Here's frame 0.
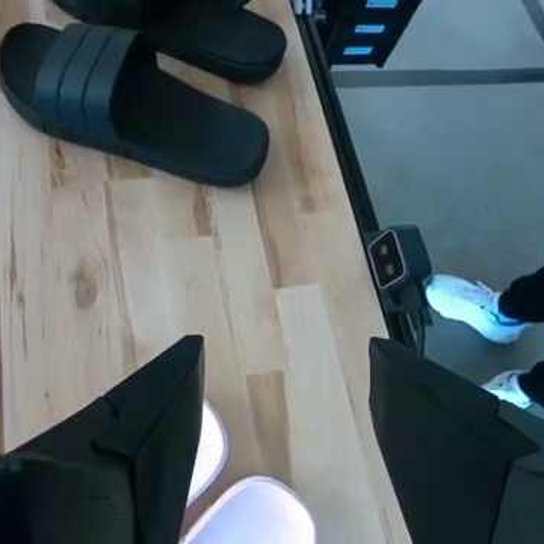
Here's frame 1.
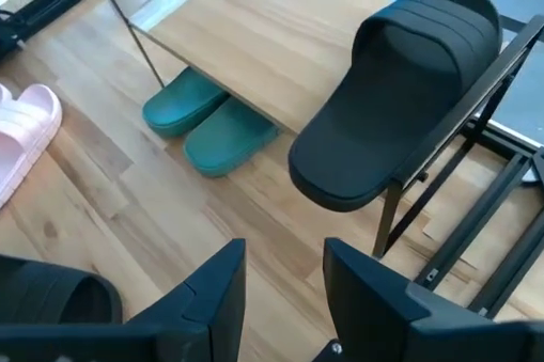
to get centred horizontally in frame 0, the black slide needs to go right.
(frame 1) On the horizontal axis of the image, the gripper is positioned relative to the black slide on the left.
